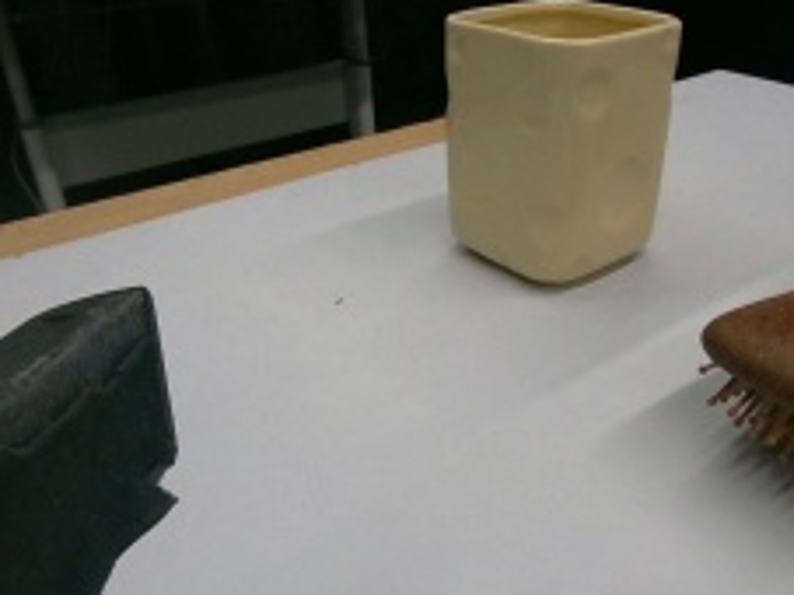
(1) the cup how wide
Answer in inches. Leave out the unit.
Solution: 3.8
